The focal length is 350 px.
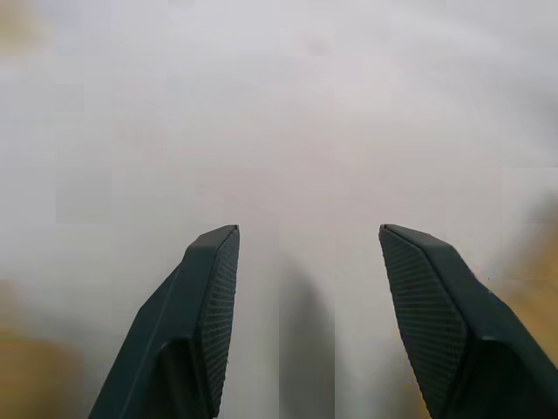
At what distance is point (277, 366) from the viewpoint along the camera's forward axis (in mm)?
121

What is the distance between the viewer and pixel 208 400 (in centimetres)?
6.6

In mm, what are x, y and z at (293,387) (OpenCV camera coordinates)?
(4, 60, 116)

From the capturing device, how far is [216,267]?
7.3cm

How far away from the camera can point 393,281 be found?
0.09m

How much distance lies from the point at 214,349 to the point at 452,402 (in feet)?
0.15

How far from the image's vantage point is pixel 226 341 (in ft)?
0.25

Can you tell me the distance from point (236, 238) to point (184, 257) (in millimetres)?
32

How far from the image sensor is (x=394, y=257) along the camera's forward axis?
0.302 ft

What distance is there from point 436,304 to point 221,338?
1.76 inches

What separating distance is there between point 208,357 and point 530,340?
5.6 centimetres

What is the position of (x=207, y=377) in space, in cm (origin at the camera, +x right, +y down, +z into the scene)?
(-1.4, 3.1, 6.4)

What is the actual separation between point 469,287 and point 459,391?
0.063 ft

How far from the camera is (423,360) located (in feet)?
0.24

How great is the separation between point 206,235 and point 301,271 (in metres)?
0.06

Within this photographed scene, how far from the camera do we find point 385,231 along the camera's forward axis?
99mm

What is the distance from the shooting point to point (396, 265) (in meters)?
0.09

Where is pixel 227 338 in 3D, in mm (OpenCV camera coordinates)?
(-12, 30, 80)
